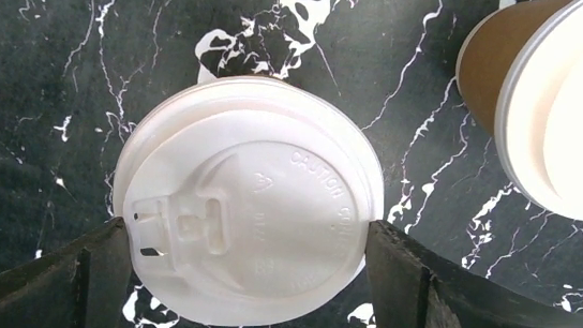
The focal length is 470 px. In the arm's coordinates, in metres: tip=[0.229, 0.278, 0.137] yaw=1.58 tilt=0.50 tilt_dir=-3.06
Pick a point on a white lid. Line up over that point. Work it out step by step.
White lid: at (250, 185)
Where the gripper would land: (247, 228)
Error right in the picture ≈ 0.001 m
Error up in the picture ≈ 0.017 m
Picture right, in the arm's axes = (cos(yaw), sin(yaw)) = (cos(1.58), sin(1.58)) = (-0.009, 1.000)
Picture up, in the arm's axes = (-sin(yaw), cos(yaw)) = (-1.000, -0.009)
Move = error right * picture right + error up * picture up = 0.001 * (-0.009, 1.000) + 0.017 * (-1.000, -0.009) = (-0.017, 0.001) m
Goal = tip + move = (0.229, 0.278) + (-0.017, 0.001) = (0.212, 0.279) m
Distance to move = sqrt((-0.017)^2 + 0.001^2) = 0.017 m
Lined up to begin with (within 0.02 m)? 0.017 < 0.02, so yes
